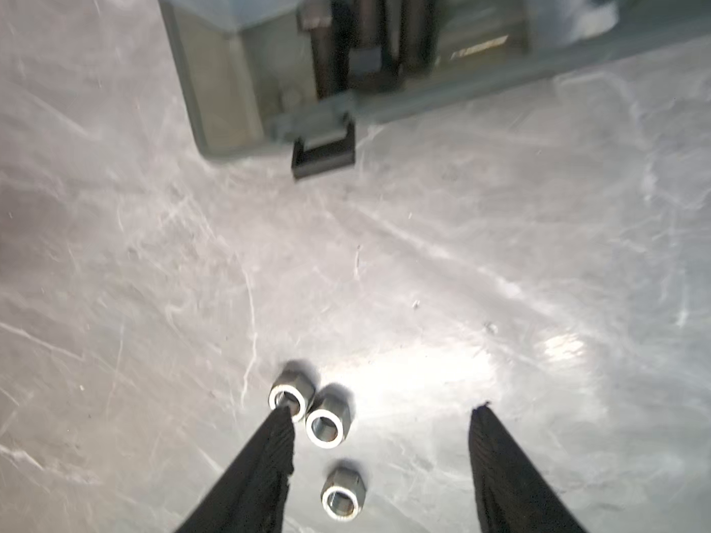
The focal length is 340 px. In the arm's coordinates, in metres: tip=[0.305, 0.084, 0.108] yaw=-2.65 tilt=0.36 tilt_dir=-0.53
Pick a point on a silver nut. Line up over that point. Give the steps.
Silver nut: pixel (342, 494)
Spot straight below the gripper: (419, 301)
Error right in the picture ≈ -0.044 m
Error up in the picture ≈ -0.117 m
Picture right, in the arm's axes = (cos(yaw), sin(yaw)) = (cos(-2.65), sin(-2.65)) = (-0.882, -0.472)
Picture up, in the arm's axes = (-sin(yaw), cos(yaw)) = (0.472, -0.882)
Move = error right × picture right + error up × picture up = -0.044 × (-0.882, -0.472) + (-0.117) × (0.472, -0.882) = (-0.016, 0.124) m
Target = tip + move = (0.305, 0.084) + (-0.016, 0.124) = (0.289, 0.208) m
Length of the move = √((-0.016)² + 0.124²) = 0.125 m
Lined up before moving (within 0.02 m)? 0.125 ≥ 0.02, so no
